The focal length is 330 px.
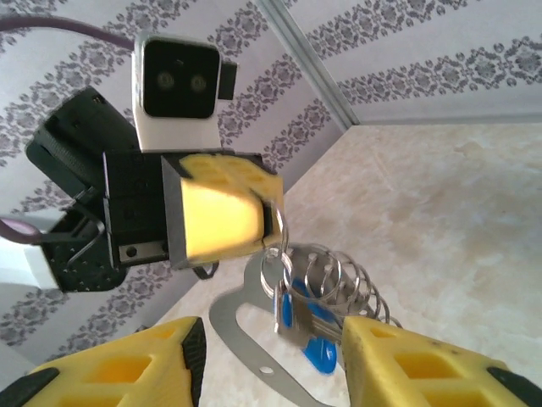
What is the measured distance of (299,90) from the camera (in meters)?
0.826

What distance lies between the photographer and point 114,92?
0.679 metres

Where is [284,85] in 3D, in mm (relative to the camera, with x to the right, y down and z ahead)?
(34, -297, 810)

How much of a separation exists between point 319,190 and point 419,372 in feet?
2.121

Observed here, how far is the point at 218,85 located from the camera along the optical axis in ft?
0.647

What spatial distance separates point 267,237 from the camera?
0.135 m

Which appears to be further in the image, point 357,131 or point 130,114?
point 357,131

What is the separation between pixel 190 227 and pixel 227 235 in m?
0.017

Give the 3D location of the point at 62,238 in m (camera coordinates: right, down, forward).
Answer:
(-0.170, 0.026, 0.269)

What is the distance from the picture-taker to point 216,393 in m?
0.473

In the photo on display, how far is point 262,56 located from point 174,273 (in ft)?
1.817

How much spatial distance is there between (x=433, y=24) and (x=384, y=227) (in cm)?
31.9

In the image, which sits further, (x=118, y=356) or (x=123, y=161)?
(x=123, y=161)

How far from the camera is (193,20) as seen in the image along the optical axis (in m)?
0.706

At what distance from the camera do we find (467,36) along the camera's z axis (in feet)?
1.562

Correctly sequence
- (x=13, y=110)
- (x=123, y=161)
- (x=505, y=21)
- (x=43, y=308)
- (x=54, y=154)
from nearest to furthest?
(x=123, y=161) < (x=54, y=154) < (x=505, y=21) < (x=13, y=110) < (x=43, y=308)

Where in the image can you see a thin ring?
(282, 231)

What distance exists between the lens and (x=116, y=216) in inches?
7.11

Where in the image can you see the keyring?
[288,311]
